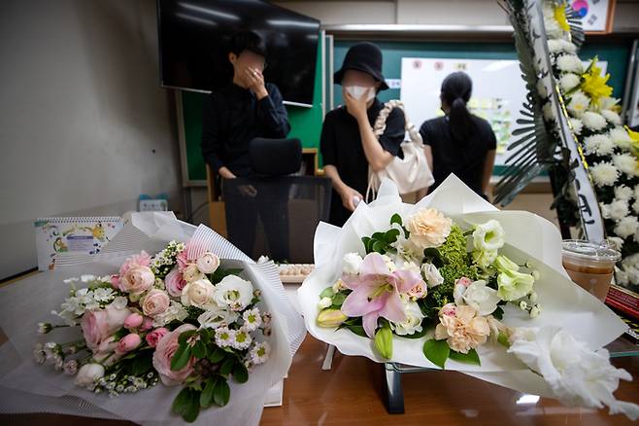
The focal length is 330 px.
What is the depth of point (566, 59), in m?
0.83
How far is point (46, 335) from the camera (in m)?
0.46
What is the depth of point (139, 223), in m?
0.50
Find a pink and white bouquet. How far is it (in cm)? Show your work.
Location: (162, 328)
Opposite edges: (40, 332), (269, 322)
Span in the image = sqrt((269 - 40)^2 + (332 - 322)^2) = 229 px
True span ≈ 30.8 cm
Depth = focal length * true span / span in the image = 330 * 30.8 / 229 = 44.4 cm
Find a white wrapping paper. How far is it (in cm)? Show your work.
Location: (517, 246)
Opposite edges: (316, 252), (624, 325)
Span in the image = sqrt((624 - 316)^2 + (325 - 252)^2) = 317 px
True span ≈ 45.0 cm
Depth = focal length * true span / span in the image = 330 * 45.0 / 317 = 46.8 cm
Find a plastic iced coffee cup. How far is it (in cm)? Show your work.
Location: (590, 265)
Opposite edges: (568, 239), (609, 288)
Span in the image = sqrt((609 - 568)^2 + (288 - 239)^2) = 64 px
True span ≈ 10.7 cm
Depth = focal length * true span / span in the image = 330 * 10.7 / 64 = 55.2 cm
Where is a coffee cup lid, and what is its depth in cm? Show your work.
Location: (591, 250)
Opposite edges: (562, 245), (621, 256)
Span in the image = sqrt((621 - 562)^2 + (256 - 245)^2) = 60 px
True span ≈ 10.3 cm
Depth = focal length * true span / span in the image = 330 * 10.3 / 60 = 56.7 cm
